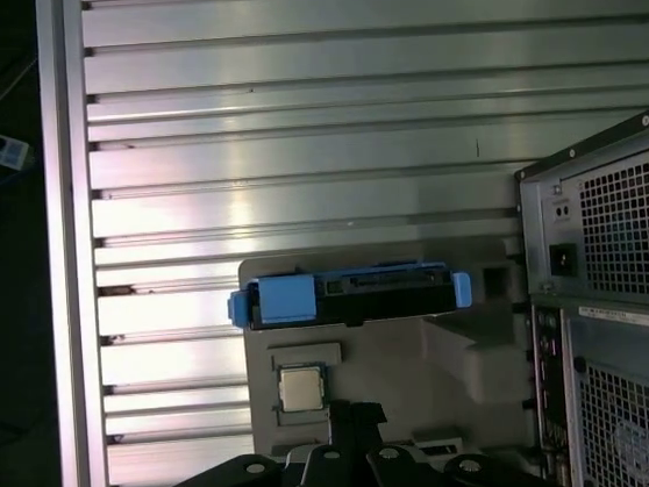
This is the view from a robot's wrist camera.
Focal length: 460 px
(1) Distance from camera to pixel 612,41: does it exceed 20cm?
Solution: Yes
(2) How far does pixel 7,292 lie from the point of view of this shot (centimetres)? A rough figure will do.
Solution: Estimated at 118cm.
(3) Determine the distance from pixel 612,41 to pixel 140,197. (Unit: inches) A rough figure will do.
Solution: I'd say 17in.
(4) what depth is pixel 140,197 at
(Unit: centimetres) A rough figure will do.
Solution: The depth is 38cm.
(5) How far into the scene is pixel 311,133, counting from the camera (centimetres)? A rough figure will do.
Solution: I'd say 39cm.
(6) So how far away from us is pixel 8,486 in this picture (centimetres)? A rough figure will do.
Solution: Depth: 115cm.
